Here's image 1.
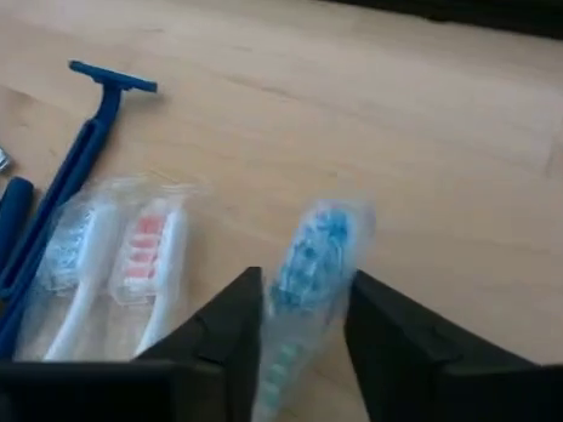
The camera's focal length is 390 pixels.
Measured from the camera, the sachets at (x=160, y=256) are 14.6 centimeters away.
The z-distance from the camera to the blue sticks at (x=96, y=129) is 17.9 centimeters.
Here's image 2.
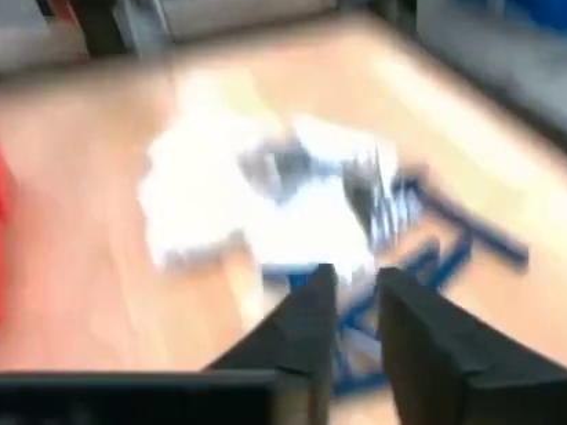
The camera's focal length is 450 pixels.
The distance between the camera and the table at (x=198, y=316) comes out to 29.0 centimeters.
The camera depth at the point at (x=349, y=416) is 23.3 centimeters.
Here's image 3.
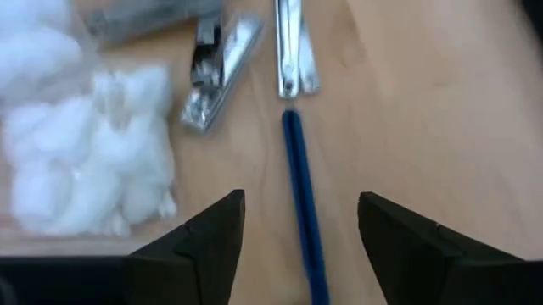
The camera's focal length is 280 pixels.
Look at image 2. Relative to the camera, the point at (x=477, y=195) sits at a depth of 34.7 centimeters.
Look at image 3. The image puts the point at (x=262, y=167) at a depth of 14.8 centimeters.
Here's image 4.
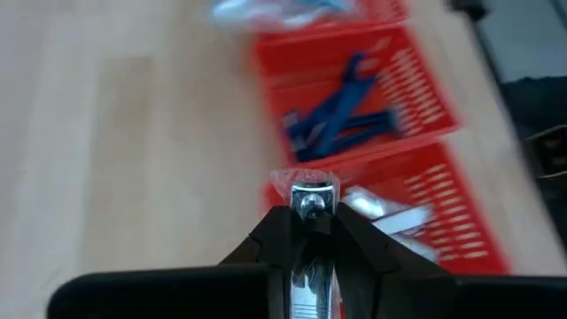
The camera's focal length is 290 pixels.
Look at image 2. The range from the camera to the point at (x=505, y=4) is 273.7 centimeters.
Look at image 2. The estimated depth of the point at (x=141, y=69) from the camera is 58.1 centimeters.
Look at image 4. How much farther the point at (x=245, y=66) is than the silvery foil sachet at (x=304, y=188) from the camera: 19.1 centimeters.
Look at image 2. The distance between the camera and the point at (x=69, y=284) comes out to 32.3 centimeters.
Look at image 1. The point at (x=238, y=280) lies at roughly 9.4 centimeters from the camera.
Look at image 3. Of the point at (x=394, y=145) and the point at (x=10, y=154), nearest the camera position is the point at (x=10, y=154).
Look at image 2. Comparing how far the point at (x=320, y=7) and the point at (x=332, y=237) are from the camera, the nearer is the point at (x=332, y=237).
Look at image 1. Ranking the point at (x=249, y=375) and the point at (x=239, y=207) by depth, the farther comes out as the point at (x=239, y=207).
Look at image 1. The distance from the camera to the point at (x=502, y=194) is 13.7 centimeters.
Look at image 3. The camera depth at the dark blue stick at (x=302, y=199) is 14.2 centimeters.
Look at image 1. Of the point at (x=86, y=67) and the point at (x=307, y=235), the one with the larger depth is the point at (x=86, y=67).
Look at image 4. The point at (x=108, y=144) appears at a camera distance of 23.5 centimeters.
